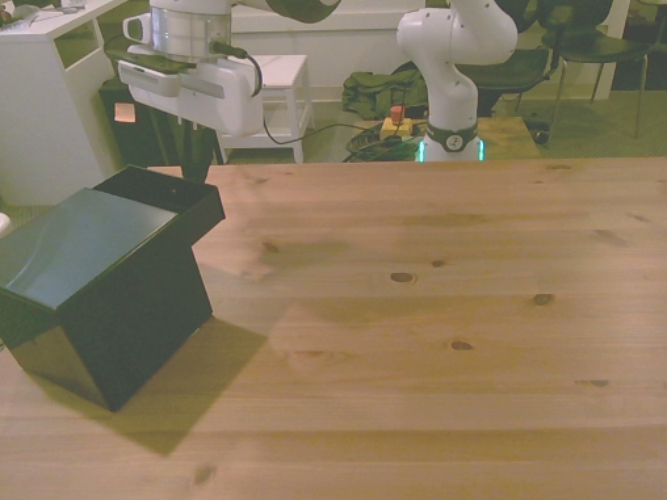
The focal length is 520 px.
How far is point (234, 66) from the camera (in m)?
0.550
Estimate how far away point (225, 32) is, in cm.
57.2
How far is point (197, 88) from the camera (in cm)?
58.1
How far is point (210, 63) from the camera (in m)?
0.560
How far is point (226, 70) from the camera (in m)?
0.551
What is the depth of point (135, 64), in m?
0.623
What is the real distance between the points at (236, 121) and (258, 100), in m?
0.033
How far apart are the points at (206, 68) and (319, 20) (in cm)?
13.9
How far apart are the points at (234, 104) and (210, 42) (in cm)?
7.2
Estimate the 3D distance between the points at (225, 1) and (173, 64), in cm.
9.0
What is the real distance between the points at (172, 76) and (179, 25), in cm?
7.8
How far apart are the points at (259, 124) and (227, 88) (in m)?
0.051
